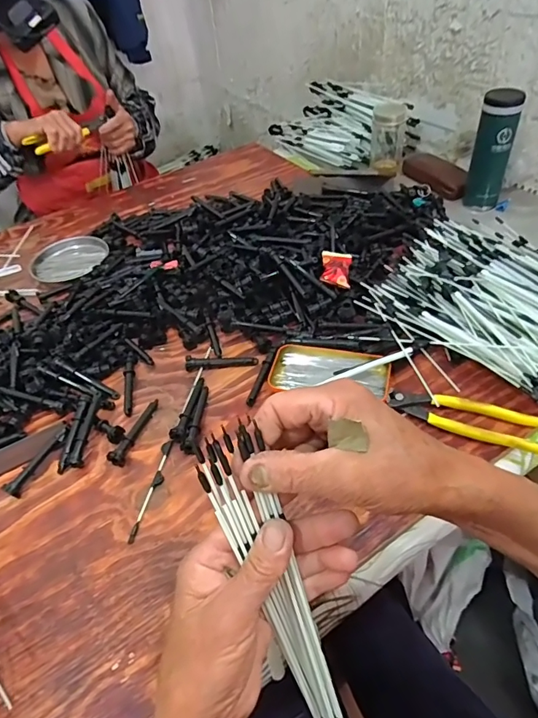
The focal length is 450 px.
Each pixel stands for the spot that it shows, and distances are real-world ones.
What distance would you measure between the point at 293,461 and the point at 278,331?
39.5 cm

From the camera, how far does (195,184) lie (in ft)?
3.415

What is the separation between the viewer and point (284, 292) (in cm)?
68.4

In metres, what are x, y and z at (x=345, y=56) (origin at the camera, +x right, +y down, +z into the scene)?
(0.195, -0.767, 1.158)

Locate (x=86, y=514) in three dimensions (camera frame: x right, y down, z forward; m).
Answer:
(-0.196, 0.166, 0.483)

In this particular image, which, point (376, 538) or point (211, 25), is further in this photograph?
point (211, 25)

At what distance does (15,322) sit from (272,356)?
41.7cm

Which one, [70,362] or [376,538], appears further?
[70,362]

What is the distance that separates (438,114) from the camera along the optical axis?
3.292 feet

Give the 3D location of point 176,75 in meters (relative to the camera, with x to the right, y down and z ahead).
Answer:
(-0.383, -1.174, 1.892)

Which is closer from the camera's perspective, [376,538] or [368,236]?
[376,538]

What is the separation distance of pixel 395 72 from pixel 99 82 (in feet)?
2.486

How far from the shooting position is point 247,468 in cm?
25.9

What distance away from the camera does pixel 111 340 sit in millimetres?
648

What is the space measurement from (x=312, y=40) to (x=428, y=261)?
3.085ft

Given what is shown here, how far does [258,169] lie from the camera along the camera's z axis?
1.063 m

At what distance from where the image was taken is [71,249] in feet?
2.831

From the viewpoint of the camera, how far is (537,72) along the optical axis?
0.803 meters

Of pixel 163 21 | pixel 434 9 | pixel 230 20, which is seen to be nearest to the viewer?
pixel 434 9

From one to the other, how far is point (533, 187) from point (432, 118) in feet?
0.935

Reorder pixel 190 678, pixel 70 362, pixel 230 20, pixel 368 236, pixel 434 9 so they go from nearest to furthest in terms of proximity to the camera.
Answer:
pixel 190 678, pixel 70 362, pixel 368 236, pixel 434 9, pixel 230 20

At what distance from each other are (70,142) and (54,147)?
3.4 cm

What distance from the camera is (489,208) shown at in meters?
0.863
